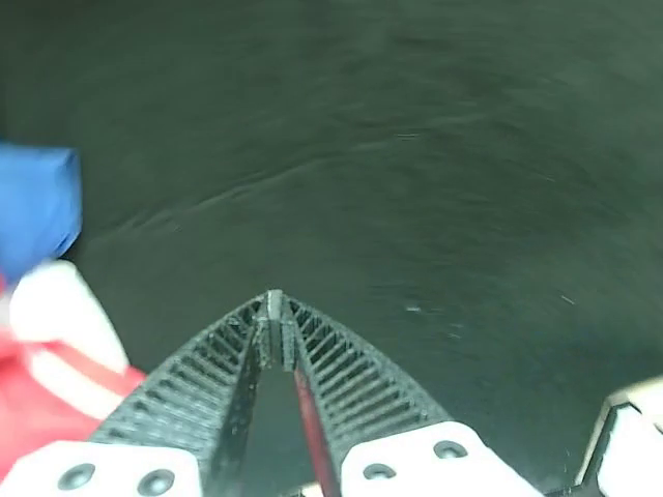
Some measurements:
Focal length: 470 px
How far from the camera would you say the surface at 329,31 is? approximately 11.5 in
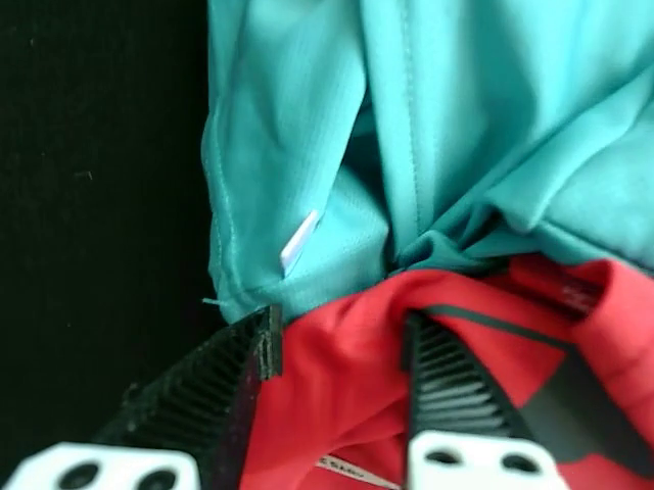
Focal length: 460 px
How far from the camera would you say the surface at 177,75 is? approximately 7.7 in
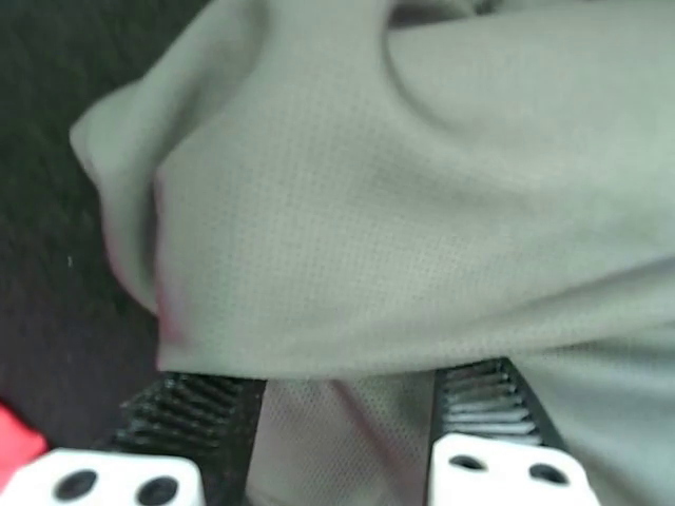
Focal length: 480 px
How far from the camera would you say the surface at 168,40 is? approximately 4.7 in
